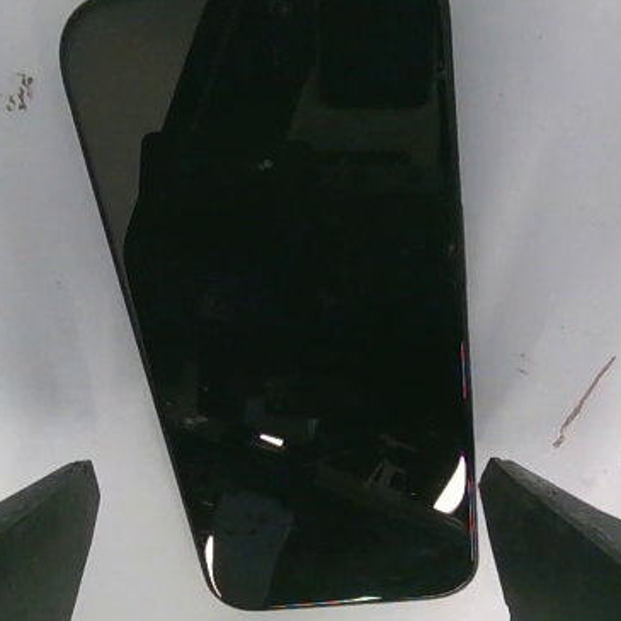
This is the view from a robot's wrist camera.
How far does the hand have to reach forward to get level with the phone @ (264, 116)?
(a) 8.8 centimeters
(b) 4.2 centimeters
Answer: b
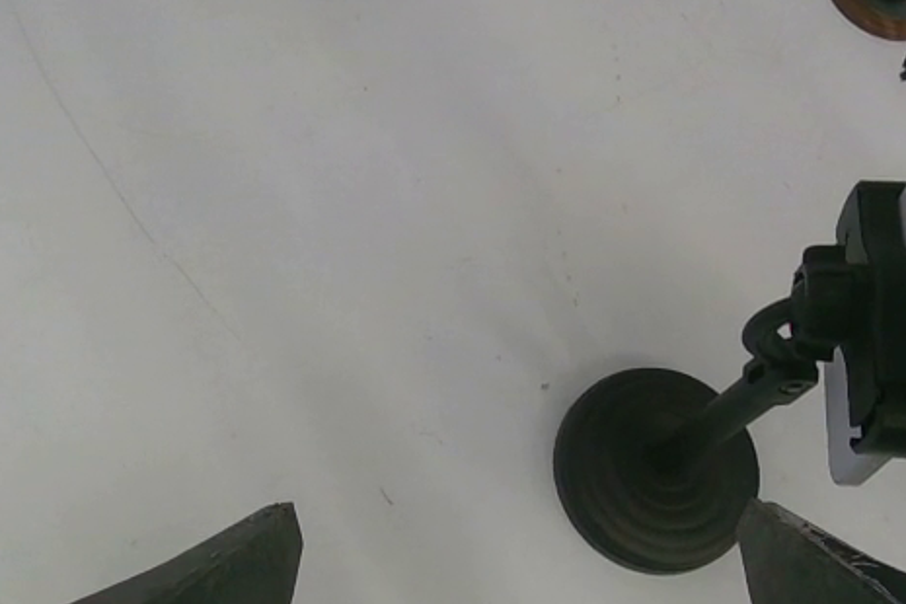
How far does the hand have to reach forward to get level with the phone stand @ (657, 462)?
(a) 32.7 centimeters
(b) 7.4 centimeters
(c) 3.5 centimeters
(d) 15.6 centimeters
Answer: d
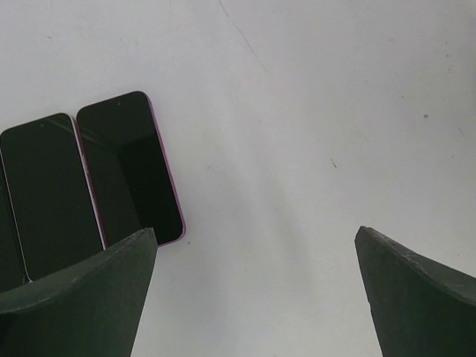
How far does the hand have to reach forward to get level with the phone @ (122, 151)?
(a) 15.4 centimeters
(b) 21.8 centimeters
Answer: a
